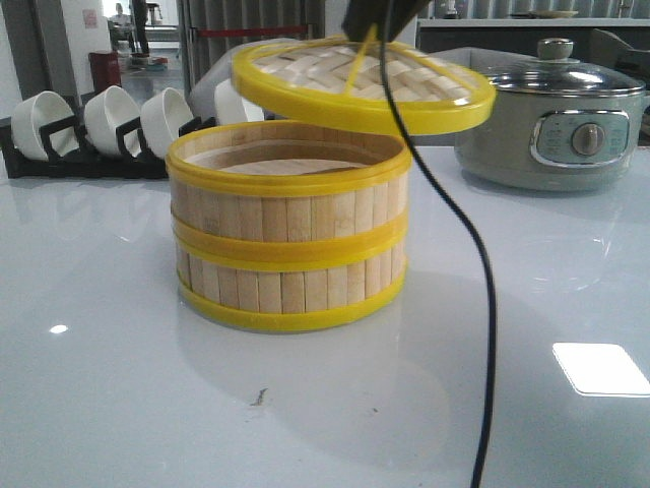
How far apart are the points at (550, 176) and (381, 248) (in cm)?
36.4
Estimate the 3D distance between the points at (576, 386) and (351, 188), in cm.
20.9
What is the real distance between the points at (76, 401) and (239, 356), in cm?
11.2
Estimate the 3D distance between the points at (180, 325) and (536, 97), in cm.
51.6
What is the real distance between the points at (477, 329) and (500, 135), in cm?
35.8
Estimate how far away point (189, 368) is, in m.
0.367
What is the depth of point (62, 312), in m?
0.434
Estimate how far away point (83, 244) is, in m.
0.566
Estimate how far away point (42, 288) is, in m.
0.471
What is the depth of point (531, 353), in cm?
37.9
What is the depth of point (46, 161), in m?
0.765
